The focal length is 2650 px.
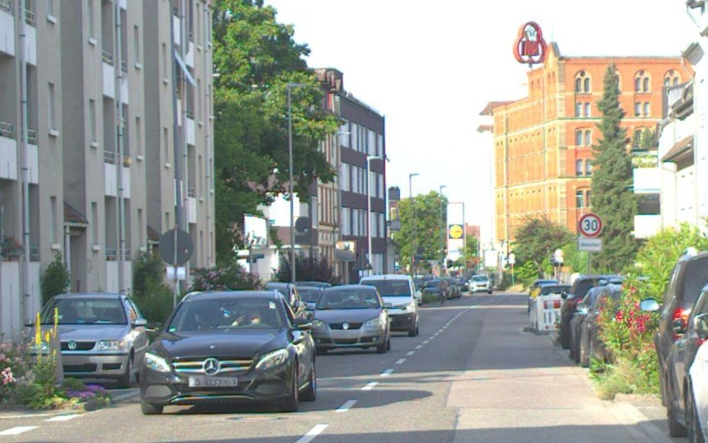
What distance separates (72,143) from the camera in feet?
211

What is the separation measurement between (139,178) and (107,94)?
5698mm

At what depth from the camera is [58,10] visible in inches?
2495

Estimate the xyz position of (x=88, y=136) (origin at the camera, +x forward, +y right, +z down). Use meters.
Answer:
(70.36, -7.01, -2.24)

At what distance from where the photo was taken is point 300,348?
3075cm

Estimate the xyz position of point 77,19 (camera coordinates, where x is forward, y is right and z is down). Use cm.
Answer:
(6592, -684, -495)

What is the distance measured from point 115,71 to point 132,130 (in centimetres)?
472

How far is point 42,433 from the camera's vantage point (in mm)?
26469

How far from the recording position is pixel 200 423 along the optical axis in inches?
1085

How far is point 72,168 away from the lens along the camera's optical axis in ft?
211

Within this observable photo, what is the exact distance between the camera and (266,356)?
30.6 meters

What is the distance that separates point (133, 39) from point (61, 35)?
507 inches

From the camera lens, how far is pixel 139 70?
76.1m

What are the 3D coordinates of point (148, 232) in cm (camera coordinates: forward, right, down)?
(7897, -611, 31)

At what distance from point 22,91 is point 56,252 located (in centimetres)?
455

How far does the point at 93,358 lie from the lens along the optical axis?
38.3 m
